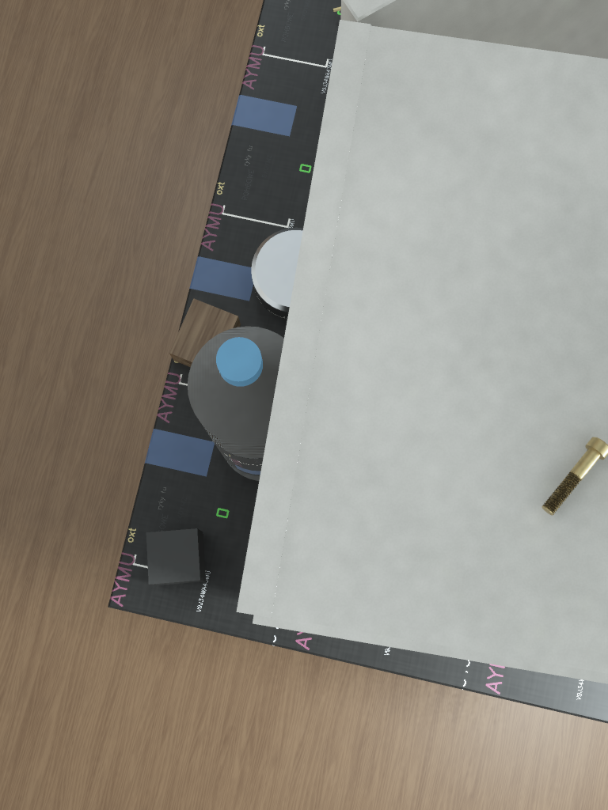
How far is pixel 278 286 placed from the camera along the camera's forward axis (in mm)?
971

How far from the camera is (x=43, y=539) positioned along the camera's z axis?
1.673 metres

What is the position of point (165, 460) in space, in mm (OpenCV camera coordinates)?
(-132, 53, 977)

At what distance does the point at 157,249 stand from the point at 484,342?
1.391 meters

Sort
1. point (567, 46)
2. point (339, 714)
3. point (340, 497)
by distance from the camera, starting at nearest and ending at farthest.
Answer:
point (340, 497) → point (567, 46) → point (339, 714)

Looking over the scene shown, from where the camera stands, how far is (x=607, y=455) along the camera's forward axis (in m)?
0.425

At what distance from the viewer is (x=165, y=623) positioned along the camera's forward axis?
64.73 inches

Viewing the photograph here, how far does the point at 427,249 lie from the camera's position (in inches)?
17.46

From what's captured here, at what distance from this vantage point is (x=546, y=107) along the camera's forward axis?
1.493ft

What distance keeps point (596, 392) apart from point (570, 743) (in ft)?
4.319

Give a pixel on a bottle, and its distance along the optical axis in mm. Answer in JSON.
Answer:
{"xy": [237, 393], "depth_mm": 699}

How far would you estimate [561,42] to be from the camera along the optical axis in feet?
2.062

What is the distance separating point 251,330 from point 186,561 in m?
0.263

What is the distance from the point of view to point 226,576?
955 millimetres

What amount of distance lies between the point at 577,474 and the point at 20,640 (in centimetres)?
139.5

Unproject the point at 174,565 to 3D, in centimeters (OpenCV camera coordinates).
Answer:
(-11.5, 14.3, 91.2)

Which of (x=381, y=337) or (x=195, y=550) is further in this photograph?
(x=195, y=550)

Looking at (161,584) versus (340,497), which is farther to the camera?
(161,584)

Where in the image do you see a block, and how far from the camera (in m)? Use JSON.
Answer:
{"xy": [176, 557], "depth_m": 0.913}
